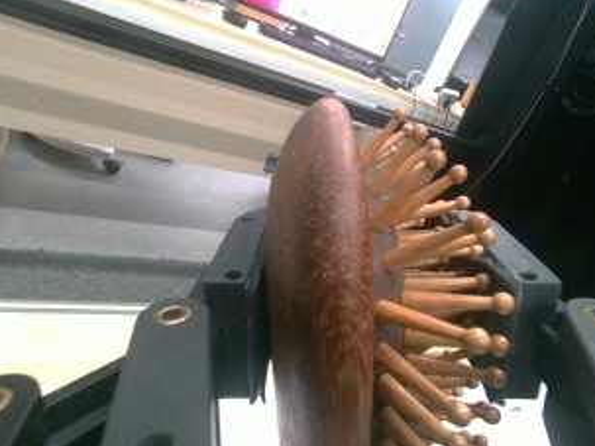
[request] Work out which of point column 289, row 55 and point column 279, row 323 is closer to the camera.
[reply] point column 279, row 323
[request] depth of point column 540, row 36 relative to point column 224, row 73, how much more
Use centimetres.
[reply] 24.2 cm
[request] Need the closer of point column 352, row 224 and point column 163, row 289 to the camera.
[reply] point column 352, row 224
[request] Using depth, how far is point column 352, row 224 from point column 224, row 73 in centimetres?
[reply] 89.0 cm
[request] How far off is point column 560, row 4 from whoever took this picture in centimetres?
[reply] 109.3 cm
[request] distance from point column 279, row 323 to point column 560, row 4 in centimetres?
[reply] 138.2 cm
